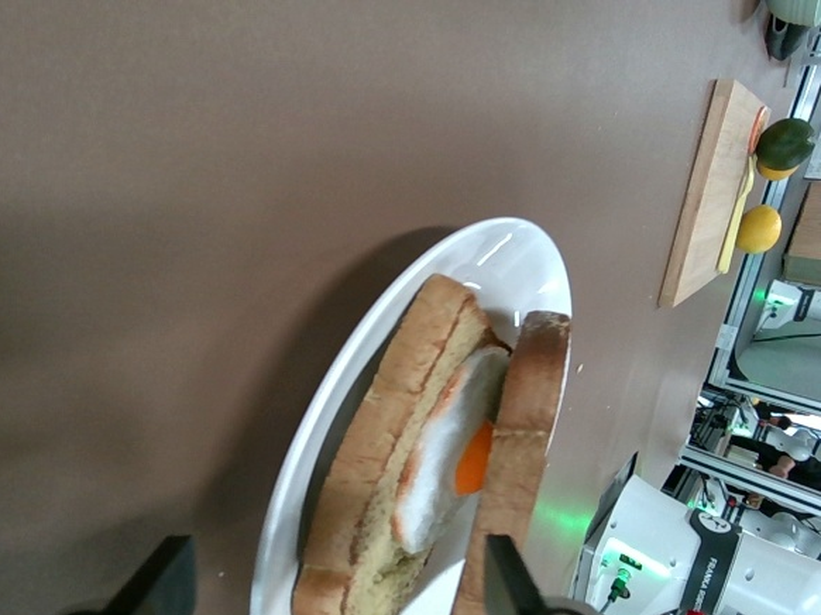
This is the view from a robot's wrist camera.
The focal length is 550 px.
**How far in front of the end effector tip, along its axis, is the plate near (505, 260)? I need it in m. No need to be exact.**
Around 0.07 metres forward.

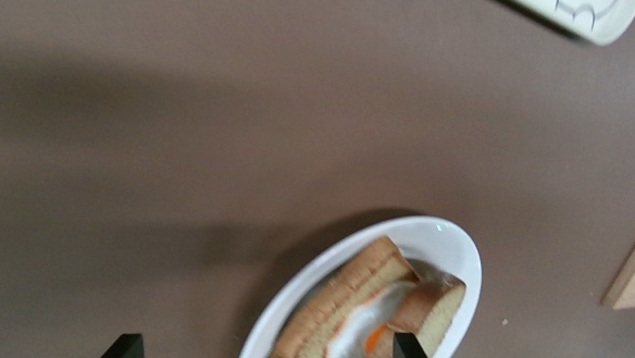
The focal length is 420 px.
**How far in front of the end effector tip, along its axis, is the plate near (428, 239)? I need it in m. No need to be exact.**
Around 0.15 metres forward.

